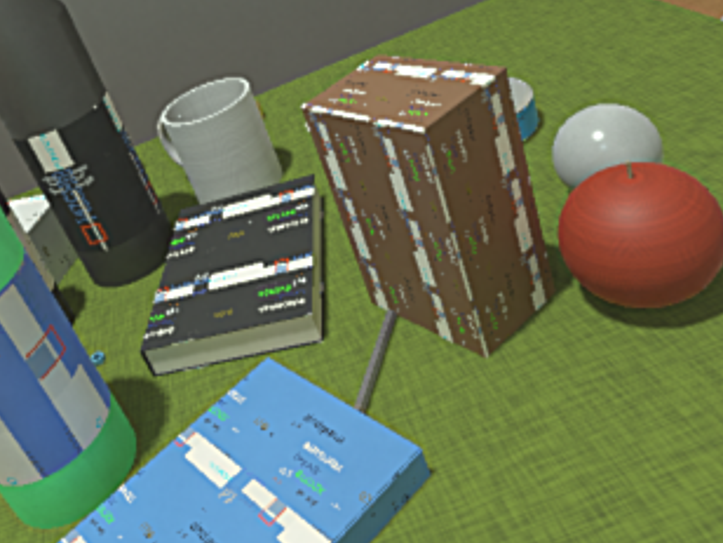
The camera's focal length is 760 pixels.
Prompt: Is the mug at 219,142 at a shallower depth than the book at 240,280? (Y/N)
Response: N.

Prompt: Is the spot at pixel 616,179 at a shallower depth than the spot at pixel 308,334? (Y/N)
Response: Y.

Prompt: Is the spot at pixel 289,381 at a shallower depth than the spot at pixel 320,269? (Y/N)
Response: Y.

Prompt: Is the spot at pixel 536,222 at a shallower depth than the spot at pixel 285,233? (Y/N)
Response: Y.

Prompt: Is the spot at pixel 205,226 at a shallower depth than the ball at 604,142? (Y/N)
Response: N.

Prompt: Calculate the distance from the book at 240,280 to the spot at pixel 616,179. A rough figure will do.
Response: ~26 centimetres

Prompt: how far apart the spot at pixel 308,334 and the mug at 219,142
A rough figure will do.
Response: About 22 centimetres apart.

